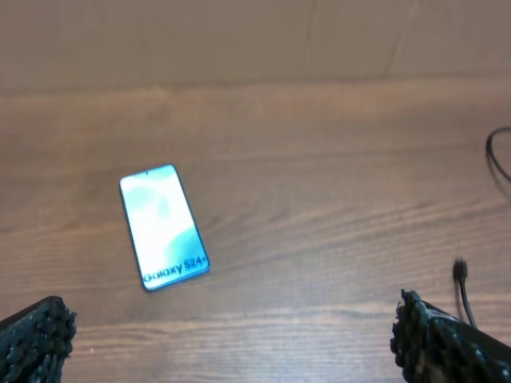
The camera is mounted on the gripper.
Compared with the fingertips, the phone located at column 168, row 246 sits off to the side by 7.8 cm to the left.
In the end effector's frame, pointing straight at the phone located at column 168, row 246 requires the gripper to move down.
